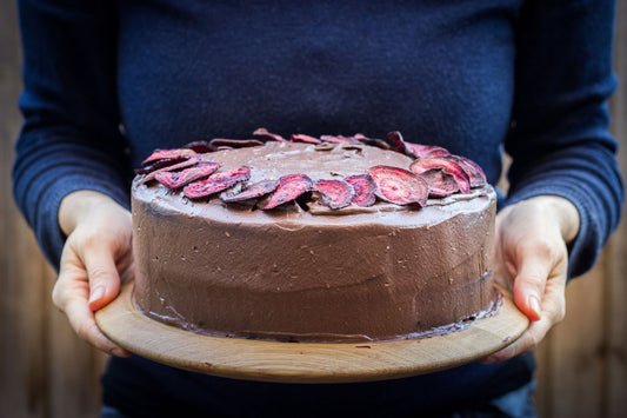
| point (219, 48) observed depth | 73.8 centimetres. |
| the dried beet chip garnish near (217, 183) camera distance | 62.6 centimetres. |
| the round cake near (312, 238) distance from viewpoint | 59.3 centimetres. |
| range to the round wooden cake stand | 58.1 centimetres. |
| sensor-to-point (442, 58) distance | 74.5 centimetres. |
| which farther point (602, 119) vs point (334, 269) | Point (602, 119). |
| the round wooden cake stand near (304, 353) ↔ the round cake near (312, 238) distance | 7.2 centimetres. |
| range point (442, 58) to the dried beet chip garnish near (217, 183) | 22.9 centimetres. |
